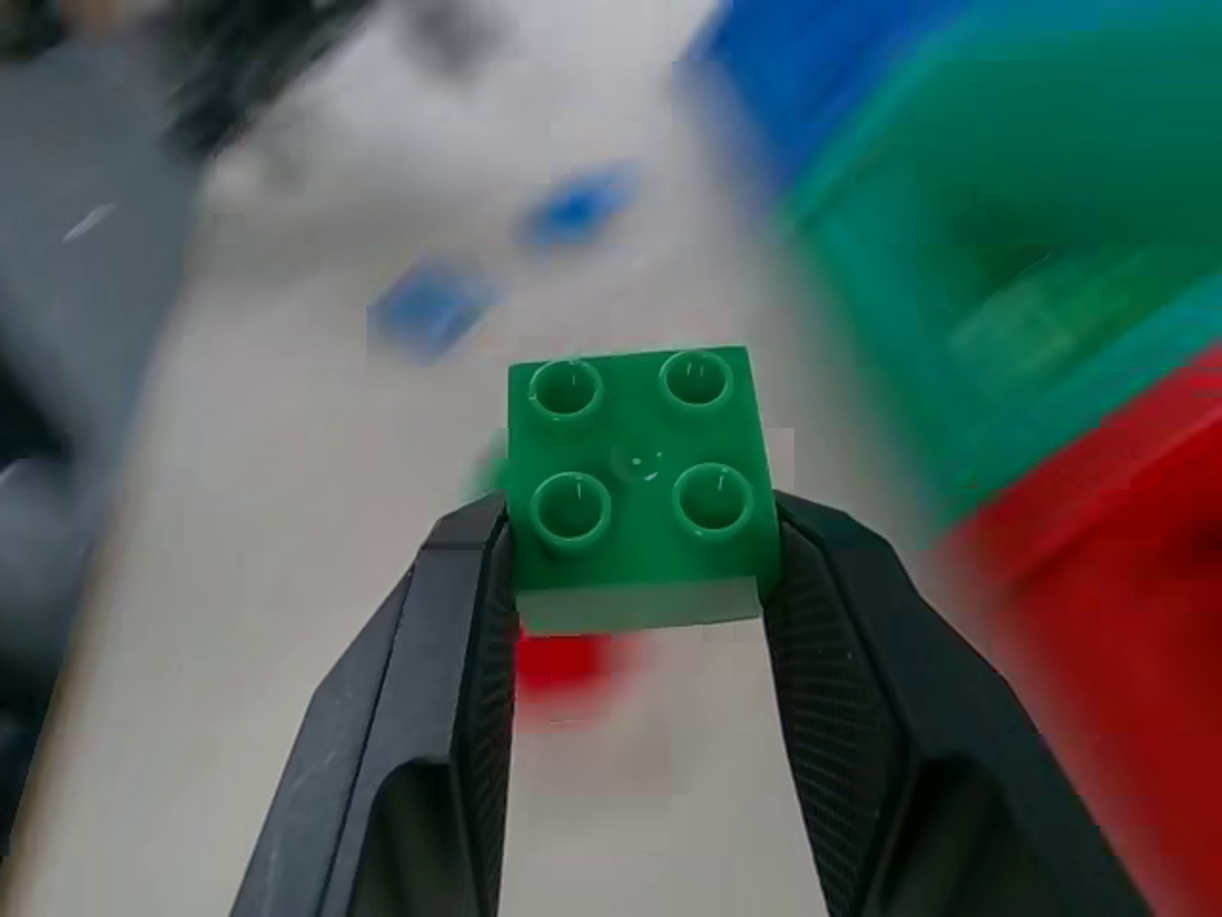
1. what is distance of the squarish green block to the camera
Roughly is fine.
approx. 9 cm
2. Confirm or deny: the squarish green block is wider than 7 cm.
no
